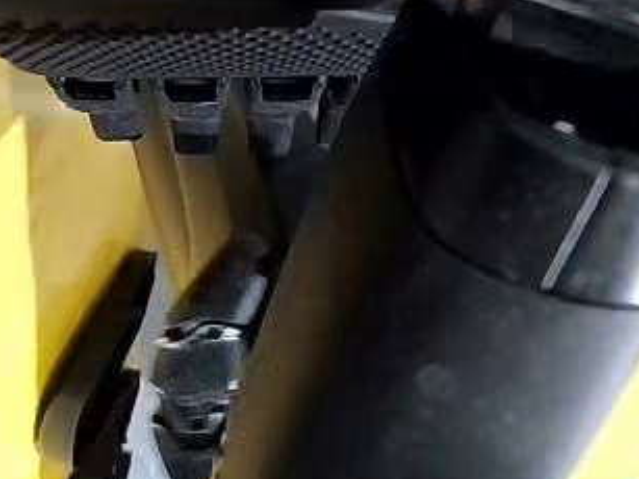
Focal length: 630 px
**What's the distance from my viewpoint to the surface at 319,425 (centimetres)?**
7.8 cm

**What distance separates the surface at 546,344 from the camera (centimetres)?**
6.7 cm

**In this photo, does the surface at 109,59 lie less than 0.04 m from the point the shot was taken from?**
No

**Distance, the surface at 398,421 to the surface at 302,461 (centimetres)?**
1.5 cm

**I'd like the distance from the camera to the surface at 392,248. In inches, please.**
2.6 in

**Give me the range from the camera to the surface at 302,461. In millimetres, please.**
81 mm

